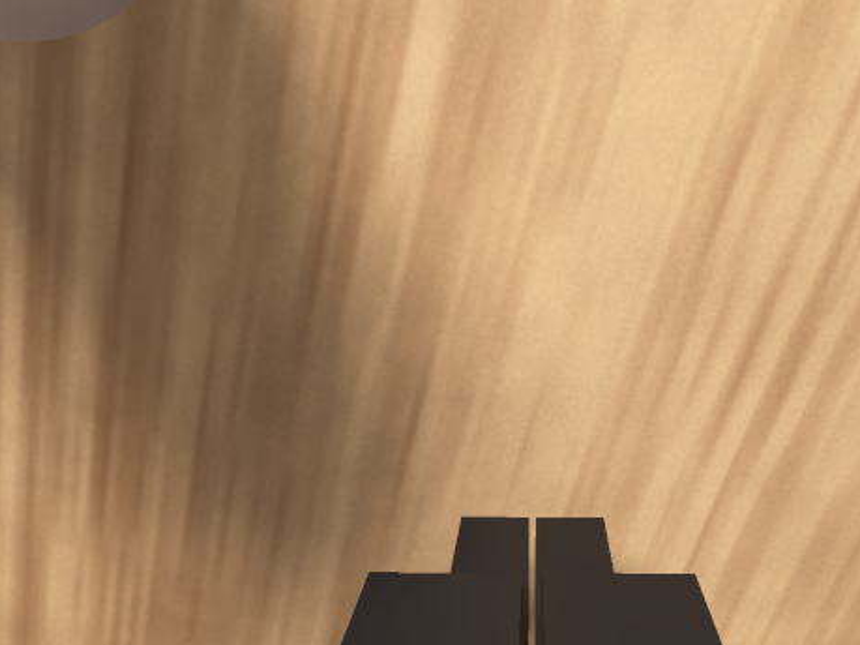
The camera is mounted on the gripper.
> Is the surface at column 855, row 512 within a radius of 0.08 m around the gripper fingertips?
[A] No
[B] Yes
B
